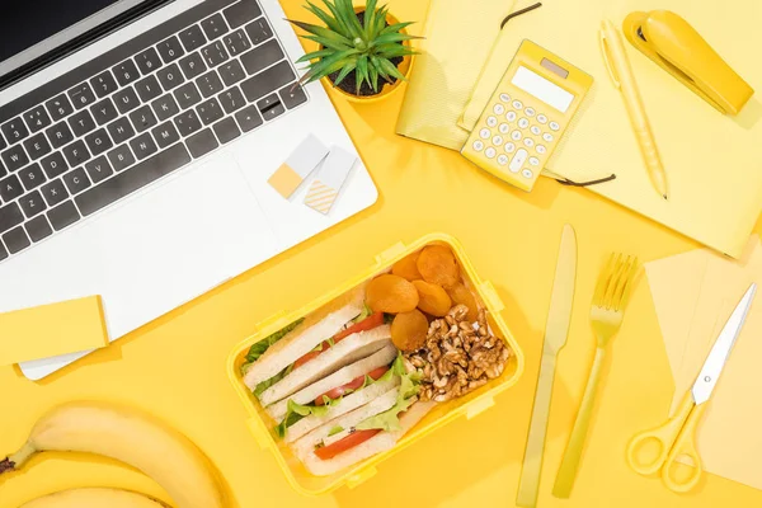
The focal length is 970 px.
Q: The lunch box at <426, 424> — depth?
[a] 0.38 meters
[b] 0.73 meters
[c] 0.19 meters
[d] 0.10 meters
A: [b] 0.73 meters
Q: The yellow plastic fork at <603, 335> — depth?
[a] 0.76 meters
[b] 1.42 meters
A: [a] 0.76 meters
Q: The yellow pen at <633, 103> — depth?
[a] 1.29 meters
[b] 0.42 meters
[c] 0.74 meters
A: [c] 0.74 meters
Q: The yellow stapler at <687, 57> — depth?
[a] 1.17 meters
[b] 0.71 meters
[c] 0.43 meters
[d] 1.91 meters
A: [b] 0.71 meters
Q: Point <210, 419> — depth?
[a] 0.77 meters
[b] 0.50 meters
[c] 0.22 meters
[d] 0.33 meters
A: [a] 0.77 meters
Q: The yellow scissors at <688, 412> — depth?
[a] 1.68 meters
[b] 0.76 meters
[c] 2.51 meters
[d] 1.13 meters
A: [b] 0.76 meters
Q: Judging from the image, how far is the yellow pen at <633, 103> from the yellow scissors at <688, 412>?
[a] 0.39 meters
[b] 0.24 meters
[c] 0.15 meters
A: [b] 0.24 meters
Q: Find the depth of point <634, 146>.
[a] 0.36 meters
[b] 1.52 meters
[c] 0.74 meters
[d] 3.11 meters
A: [c] 0.74 meters
